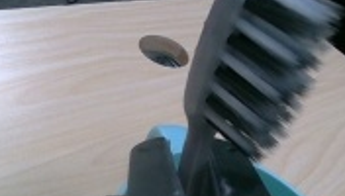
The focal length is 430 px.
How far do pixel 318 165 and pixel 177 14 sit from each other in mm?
220

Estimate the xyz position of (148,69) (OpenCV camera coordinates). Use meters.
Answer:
(-0.022, -0.024, 0.376)

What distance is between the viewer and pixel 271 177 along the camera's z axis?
16.8cm

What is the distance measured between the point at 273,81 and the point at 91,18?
34.7 centimetres

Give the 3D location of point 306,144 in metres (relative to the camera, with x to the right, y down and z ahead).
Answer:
(0.115, 0.040, 0.374)

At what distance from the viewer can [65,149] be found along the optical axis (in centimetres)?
27.3

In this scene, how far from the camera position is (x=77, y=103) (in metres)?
0.311

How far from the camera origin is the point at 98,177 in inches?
10.45

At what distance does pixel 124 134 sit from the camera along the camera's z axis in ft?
0.997

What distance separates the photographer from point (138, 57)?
0.384m

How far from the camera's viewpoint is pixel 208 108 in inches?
3.50

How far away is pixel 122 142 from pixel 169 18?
7.94 inches

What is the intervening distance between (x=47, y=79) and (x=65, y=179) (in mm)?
95

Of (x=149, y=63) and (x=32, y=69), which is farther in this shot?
(x=149, y=63)

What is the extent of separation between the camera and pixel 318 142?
1.254 ft

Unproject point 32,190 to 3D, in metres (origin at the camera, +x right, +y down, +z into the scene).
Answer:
(-0.082, 0.054, 0.240)

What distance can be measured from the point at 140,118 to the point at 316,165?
152mm

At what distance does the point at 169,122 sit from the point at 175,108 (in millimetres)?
19

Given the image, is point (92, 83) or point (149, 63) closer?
point (92, 83)

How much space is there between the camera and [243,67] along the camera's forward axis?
0.271 ft
